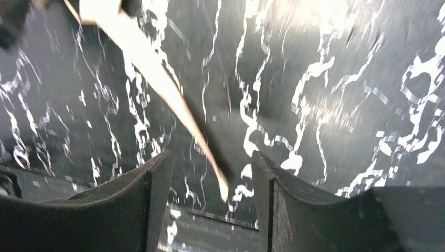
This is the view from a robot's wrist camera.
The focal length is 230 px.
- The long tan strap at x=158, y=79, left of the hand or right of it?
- left
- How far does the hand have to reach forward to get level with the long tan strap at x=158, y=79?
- 11.8 cm
